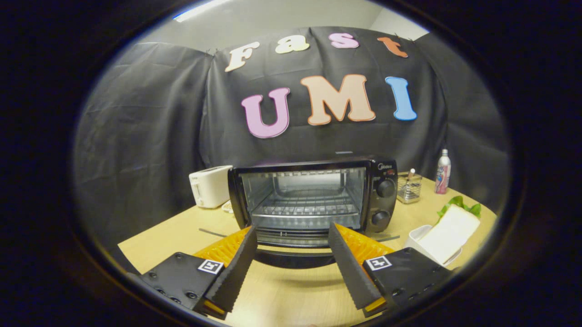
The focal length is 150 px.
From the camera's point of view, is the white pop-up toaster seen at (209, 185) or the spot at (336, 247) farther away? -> The white pop-up toaster seen at (209, 185) is the farther one.
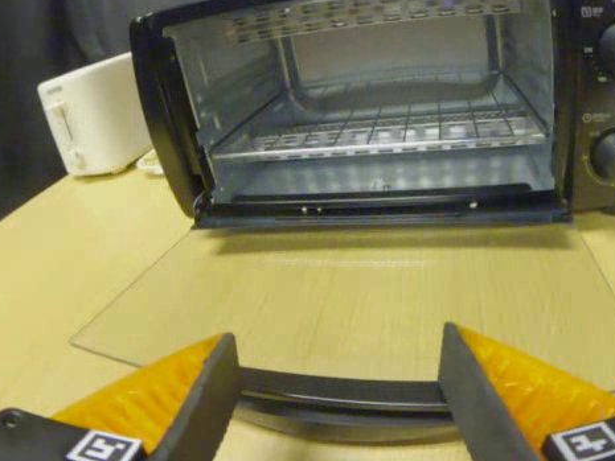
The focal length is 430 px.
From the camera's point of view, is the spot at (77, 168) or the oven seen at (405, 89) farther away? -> The spot at (77, 168) is the farther one.
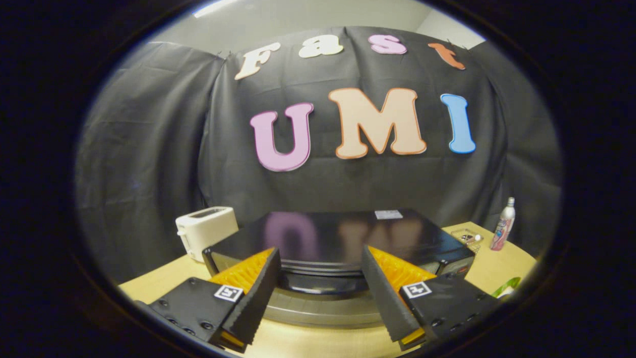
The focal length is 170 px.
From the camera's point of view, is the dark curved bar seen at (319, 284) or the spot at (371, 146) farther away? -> The spot at (371, 146) is the farther one.
